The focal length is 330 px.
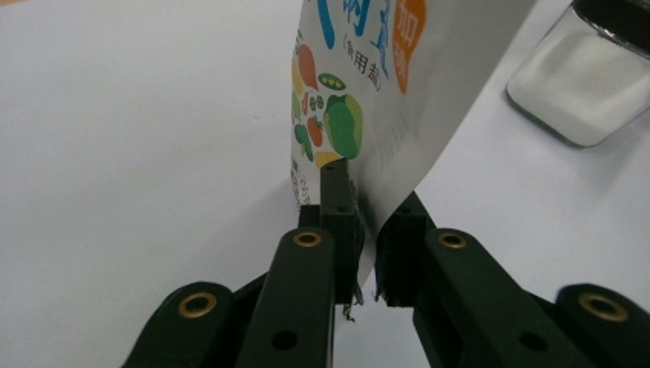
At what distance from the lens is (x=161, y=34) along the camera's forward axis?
0.214m

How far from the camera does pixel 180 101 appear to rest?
18.5 cm

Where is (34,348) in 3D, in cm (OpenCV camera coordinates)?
(-10.0, 5.7, 11.4)

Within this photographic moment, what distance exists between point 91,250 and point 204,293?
0.341ft

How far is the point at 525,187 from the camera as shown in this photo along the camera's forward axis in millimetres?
193

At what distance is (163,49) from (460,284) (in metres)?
0.219

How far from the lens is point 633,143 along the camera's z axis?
234 mm

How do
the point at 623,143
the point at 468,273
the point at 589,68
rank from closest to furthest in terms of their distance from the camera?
the point at 468,273 < the point at 589,68 < the point at 623,143

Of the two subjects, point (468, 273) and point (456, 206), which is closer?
point (468, 273)

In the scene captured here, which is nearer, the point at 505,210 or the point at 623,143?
the point at 505,210

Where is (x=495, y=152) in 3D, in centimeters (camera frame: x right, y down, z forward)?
(10.6, -2.0, 20.6)

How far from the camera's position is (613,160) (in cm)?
22.0

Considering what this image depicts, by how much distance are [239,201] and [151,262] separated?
0.045 meters

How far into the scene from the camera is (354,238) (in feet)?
0.270

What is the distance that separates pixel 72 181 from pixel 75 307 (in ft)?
0.191

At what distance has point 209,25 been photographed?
22.8 cm

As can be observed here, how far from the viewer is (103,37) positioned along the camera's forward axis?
0.204m
